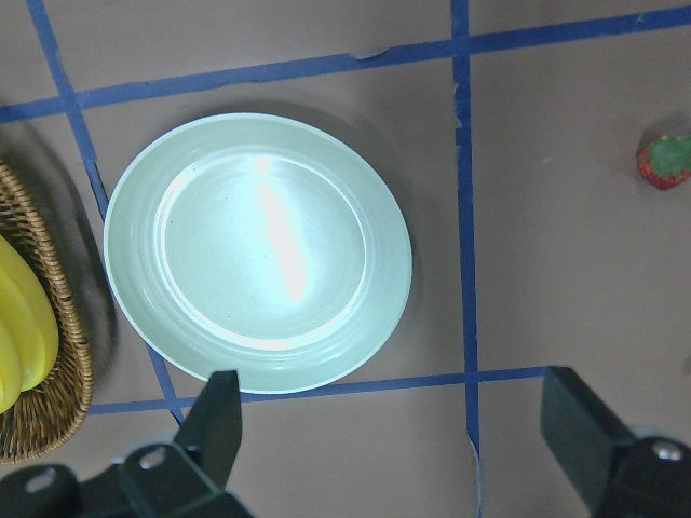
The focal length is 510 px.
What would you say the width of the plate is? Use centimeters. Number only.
19.5
